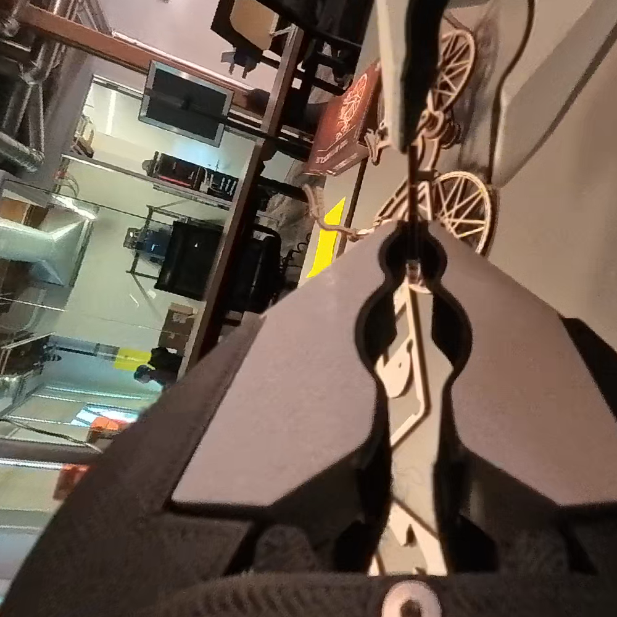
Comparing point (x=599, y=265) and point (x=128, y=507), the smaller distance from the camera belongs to point (x=128, y=507).
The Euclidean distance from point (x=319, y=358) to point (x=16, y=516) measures 569 cm.
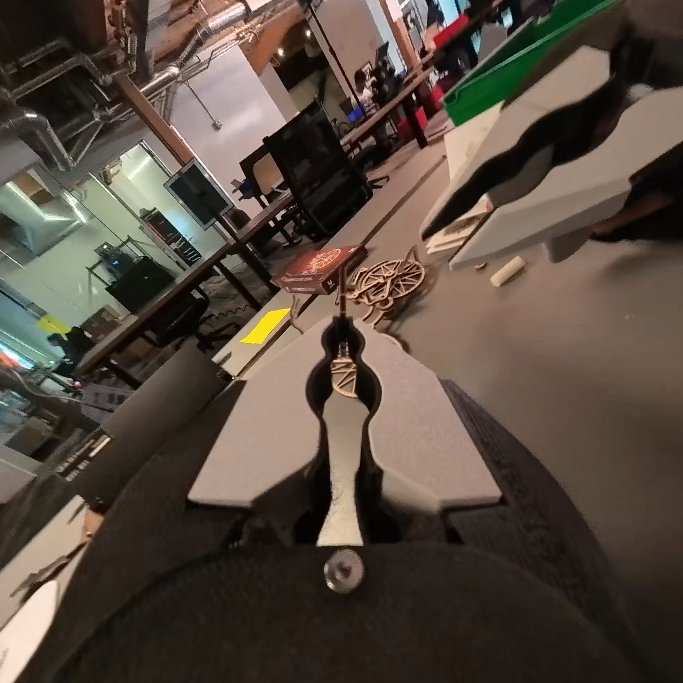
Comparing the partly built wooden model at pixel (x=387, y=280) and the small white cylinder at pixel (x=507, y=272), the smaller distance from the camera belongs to the small white cylinder.
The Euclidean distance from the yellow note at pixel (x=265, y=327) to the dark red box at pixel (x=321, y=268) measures 13 cm.
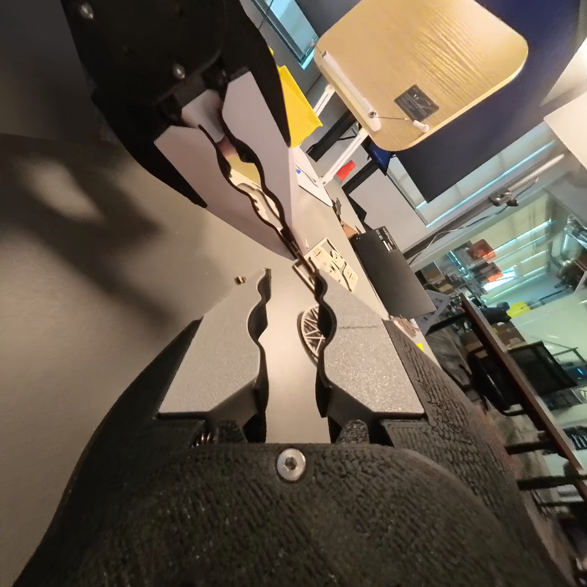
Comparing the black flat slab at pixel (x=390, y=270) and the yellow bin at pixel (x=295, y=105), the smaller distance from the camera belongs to the yellow bin.
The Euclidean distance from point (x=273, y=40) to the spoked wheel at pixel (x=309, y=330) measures 287 cm.
